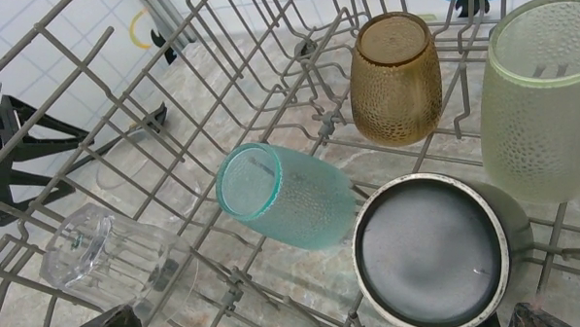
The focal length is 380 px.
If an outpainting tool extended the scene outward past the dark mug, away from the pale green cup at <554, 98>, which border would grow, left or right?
left

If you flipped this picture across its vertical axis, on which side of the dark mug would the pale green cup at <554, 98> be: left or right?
left

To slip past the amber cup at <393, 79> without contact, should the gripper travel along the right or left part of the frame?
left

